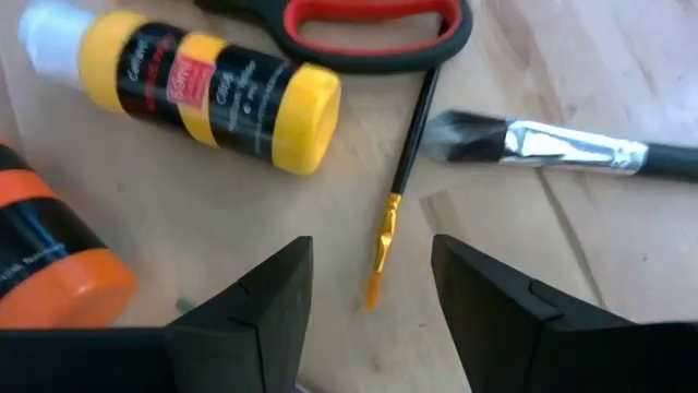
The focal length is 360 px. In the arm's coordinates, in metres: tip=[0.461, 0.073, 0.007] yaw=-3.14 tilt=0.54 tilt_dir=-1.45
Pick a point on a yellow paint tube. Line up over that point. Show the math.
Yellow paint tube: at (185, 81)
Spot straight below the gripper: (382, 255)
Offset right in the picture ≈ -0.056 m
Offset up in the picture ≈ 0.049 m
Picture right, in the arm's axes = (cos(yaw), sin(yaw)) = (cos(-3.14), sin(-3.14)) = (-1.000, -0.002)
Picture up, in the arm's axes = (-sin(yaw), cos(yaw)) = (0.002, -1.000)
Move = offset right * picture right + offset up * picture up = -0.056 * (-1.000, -0.002) + 0.049 * (0.002, -1.000) = (0.056, -0.049) m
New position = tip + move = (0.461, 0.073) + (0.056, -0.049) = (0.517, 0.024) m
Length of the move = sqrt(0.056^2 + (-0.049)^2) = 0.074 m
Lined up to begin with (within 0.02 m)? 0.074 >= 0.02, so no
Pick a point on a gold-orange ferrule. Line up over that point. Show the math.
Gold-orange ferrule: at (383, 236)
Spot straight below the gripper: (382, 255)
Offset right in the picture ≈ 0.001 m
Offset up in the picture ≈ 0.007 m
Picture right, in the arm's axes = (cos(yaw), sin(yaw)) = (cos(-3.14), sin(-3.14)) = (-1.000, -0.002)
Picture up, in the arm's axes = (-sin(yaw), cos(yaw)) = (0.002, -1.000)
Move = offset right * picture right + offset up * picture up = 0.001 * (-1.000, -0.002) + 0.007 * (0.002, -1.000) = (-0.001, -0.007) m
New position = tip + move = (0.461, 0.073) + (-0.001, -0.007) = (0.460, 0.066) m
Length of the move = sqrt((-0.001)^2 + (-0.007)^2) = 0.007 m
Lined up to begin with (within 0.02 m)? 0.007 < 0.02, so yes
